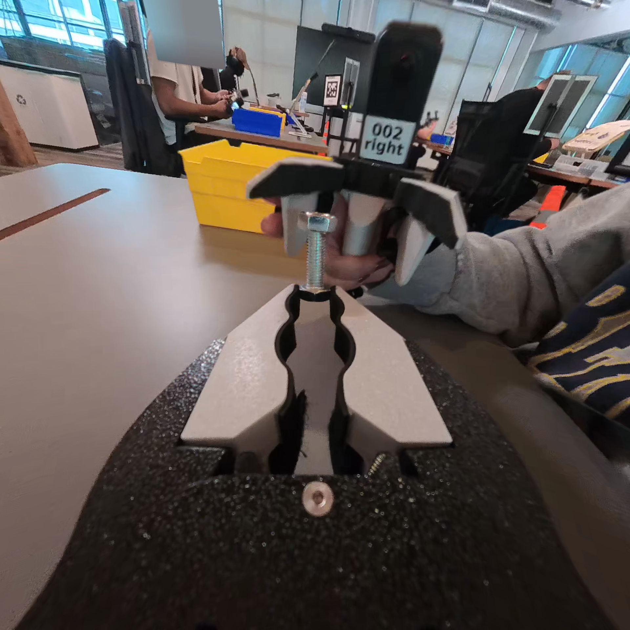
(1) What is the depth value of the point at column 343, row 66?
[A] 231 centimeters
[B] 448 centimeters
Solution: [B] 448 centimeters
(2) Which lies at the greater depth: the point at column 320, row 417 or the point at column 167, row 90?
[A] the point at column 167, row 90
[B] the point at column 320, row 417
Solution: [A] the point at column 167, row 90
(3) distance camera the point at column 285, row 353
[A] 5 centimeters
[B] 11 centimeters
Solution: [B] 11 centimeters
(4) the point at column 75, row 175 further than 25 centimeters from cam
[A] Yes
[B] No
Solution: [A] Yes
